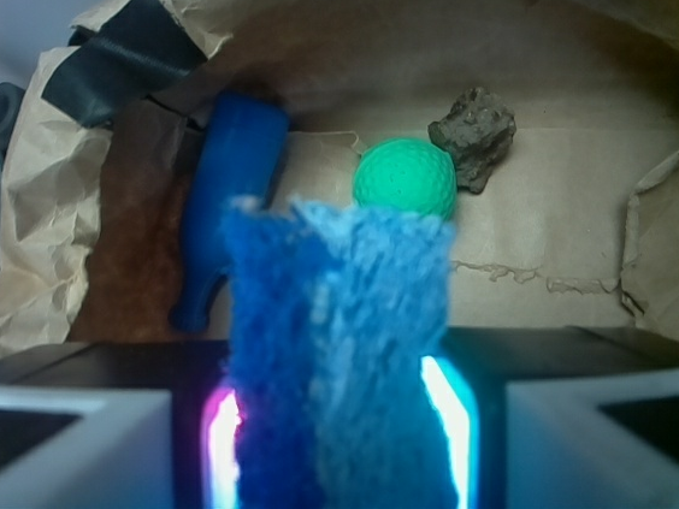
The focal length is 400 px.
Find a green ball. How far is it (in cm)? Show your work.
Location: (403, 172)
Opposite edges: (359, 167), (456, 183)
Apparent size = √((456 - 359)² + (183 - 167)²) = 98 px
Real size ≈ 3.5 cm
Depth = focal length × real size / apparent size = 400 × 3.5 / 98 = 14.3 cm
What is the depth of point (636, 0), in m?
0.11
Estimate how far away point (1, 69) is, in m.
0.23
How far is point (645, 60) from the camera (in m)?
0.14
